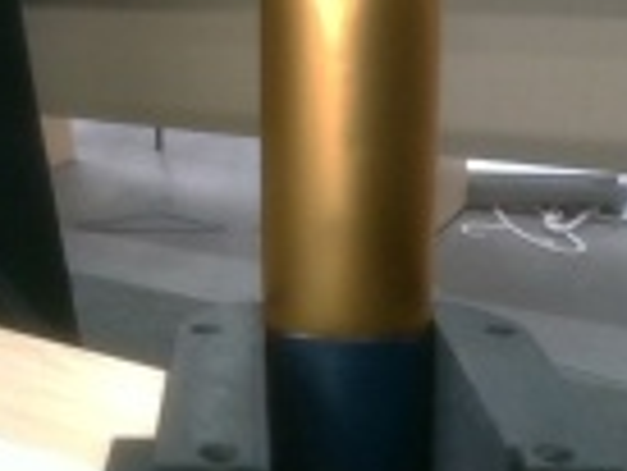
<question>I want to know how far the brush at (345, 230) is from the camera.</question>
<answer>8 cm, roughly.</answer>
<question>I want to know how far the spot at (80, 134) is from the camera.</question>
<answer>302 cm, roughly.</answer>
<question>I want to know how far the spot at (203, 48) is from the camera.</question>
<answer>171 cm, roughly.</answer>
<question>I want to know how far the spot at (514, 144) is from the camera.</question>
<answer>152 cm, roughly.</answer>
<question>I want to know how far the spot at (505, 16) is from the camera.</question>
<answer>144 cm, roughly.</answer>
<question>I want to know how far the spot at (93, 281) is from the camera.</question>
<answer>205 cm, roughly.</answer>
